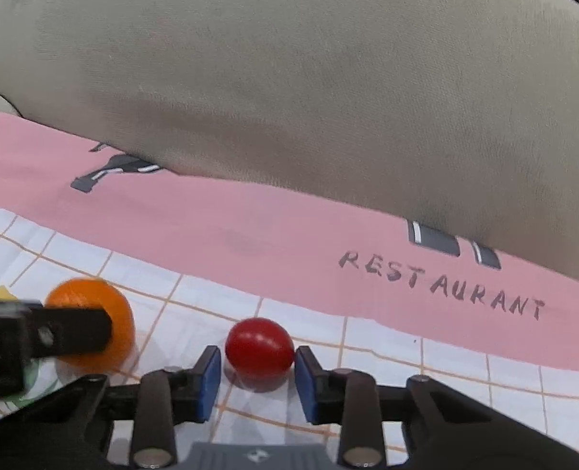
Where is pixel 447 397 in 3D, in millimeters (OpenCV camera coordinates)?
(41, 40, 77)

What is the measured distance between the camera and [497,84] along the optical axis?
236 millimetres

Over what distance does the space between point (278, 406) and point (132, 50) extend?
1.020 feet

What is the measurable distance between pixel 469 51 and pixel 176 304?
0.282m

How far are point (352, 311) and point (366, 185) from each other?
0.398 ft

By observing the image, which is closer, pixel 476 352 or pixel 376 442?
pixel 376 442

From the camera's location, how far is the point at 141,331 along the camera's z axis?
0.550 ft

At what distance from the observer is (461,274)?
238 millimetres

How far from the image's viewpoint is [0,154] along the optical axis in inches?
10.57

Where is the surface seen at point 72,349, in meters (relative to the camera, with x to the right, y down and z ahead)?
(-0.067, 0.034, 0.092)

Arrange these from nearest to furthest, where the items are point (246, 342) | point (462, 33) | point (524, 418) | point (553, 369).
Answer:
point (246, 342)
point (524, 418)
point (553, 369)
point (462, 33)

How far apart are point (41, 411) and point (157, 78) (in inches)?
11.42

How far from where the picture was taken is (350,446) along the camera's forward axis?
0.192 ft

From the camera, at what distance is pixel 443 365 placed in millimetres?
180

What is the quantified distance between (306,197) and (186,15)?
0.190m

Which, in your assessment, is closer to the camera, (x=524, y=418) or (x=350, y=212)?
(x=524, y=418)

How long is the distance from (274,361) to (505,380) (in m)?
0.151

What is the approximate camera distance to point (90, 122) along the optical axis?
308 mm

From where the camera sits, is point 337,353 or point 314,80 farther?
point 314,80

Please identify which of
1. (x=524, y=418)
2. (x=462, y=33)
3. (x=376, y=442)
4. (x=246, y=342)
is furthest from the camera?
(x=462, y=33)

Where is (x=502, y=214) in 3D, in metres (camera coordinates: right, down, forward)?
(0.183, -0.021, 0.269)

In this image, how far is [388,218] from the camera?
274 mm

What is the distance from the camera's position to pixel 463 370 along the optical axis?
0.179m
